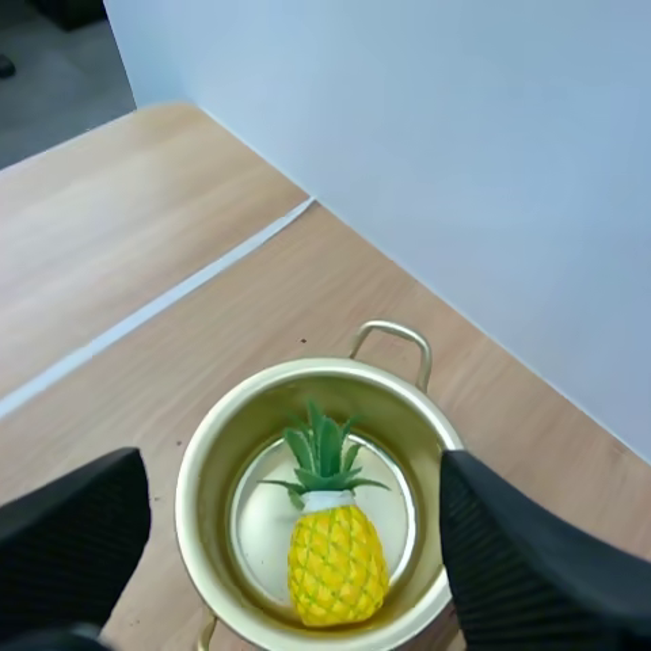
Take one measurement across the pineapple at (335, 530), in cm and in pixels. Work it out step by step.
Physical size ≈ 12.6 cm
Edges: (309, 417), (356, 621)
Apparent size = sqrt((356 - 309)^2 + (621 - 417)^2) = 209 px
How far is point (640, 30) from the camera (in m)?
0.234
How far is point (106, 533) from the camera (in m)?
0.097
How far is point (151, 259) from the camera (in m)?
0.460
